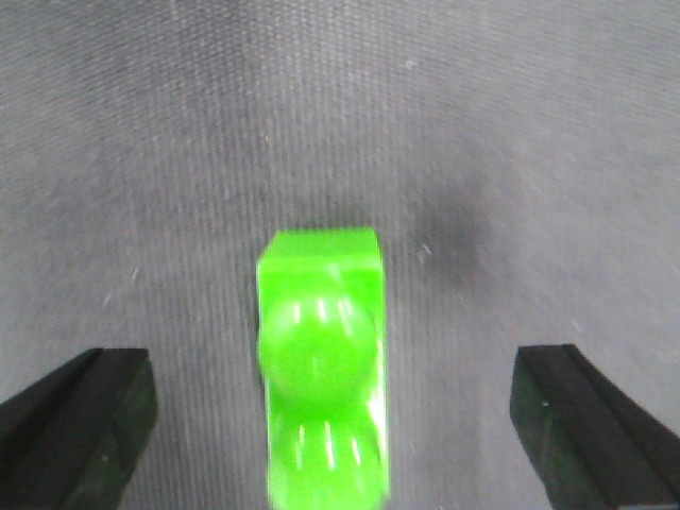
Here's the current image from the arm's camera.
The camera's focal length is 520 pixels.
the camera and the spot at (503,325) less than 7 cm apart? (yes/no) -> No.
Ranking the bright green studded block seen at (322,372) and the belt seen at (319,128) by distance from the camera, which comes out farther? -> The belt.
Find the depth of the spot at (566,89). -> About 13.8 cm.
Camera distance of the spot at (29,277)? -> About 16.1 cm.
how much deeper in the frame is the spot at (218,196) than the spot at (309,459) -> About 3.0 cm.
What's the distance between the belt seen at (319,128) and the spot at (566,89)? -> About 6.5 cm.
In this picture, how far from the camera is the spot at (368,22)? -> About 13.7 cm.
